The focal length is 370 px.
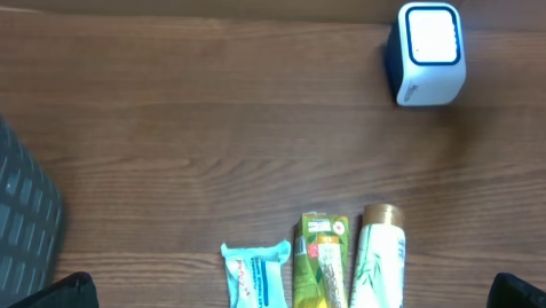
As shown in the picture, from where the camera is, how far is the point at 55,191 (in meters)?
0.39

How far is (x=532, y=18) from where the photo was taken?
1.942ft

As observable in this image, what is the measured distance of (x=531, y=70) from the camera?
0.57m

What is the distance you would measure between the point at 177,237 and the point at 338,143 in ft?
0.78

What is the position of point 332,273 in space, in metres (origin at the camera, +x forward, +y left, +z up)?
(0.375, -0.061, -0.121)

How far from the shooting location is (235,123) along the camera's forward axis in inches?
19.99

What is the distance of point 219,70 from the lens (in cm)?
54.8

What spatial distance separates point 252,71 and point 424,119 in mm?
256

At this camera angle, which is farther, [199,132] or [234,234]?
[199,132]

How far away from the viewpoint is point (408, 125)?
0.52 m

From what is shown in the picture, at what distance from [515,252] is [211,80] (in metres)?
0.46

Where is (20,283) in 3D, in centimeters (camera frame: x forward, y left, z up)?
(32.2, 21.7, -11.1)

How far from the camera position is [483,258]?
43.5cm

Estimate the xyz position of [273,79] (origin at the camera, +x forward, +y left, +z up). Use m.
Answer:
(0.544, 0.000, 0.108)

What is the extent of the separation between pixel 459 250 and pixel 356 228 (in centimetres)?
12.7

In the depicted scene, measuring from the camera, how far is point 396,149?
498 mm

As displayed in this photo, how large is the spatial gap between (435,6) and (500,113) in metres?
0.18

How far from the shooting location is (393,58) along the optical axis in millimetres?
525

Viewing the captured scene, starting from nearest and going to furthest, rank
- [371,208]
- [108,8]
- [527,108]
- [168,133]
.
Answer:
[371,208], [168,133], [527,108], [108,8]

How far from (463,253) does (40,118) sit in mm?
565

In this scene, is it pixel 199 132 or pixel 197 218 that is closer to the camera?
pixel 197 218

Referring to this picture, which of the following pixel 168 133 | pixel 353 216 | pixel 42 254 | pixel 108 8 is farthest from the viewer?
pixel 108 8

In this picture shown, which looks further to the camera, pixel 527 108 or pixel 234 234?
pixel 527 108
